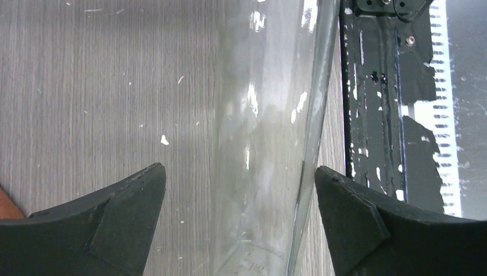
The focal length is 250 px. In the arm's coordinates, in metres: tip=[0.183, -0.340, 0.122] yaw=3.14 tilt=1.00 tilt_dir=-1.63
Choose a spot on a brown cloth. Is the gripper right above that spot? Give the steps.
Brown cloth: pixel (11, 212)
Spot straight below the gripper: (232, 169)
Offset right in the image ≈ -0.198 m
Offset up in the image ≈ -0.037 m
Image right, in the arm's axes = (cos(yaw), sin(yaw)) = (cos(3.14), sin(3.14)) = (-1.000, 0.002)
Image up, in the arm's axes = (-sin(yaw), cos(yaw)) = (-0.002, -1.000)
Move = offset right · image right + offset up · image up = -0.198 · (-1.000, 0.002) + (-0.037) · (-0.002, -1.000) = (0.198, 0.037) m
Target = tip + move = (0.183, -0.340) + (0.198, 0.037) = (0.381, -0.303) m
Distance to move = √(0.198² + 0.037²) = 0.201 m
Lined up (within 0.02 m)? 0.201 ≥ 0.02, so no
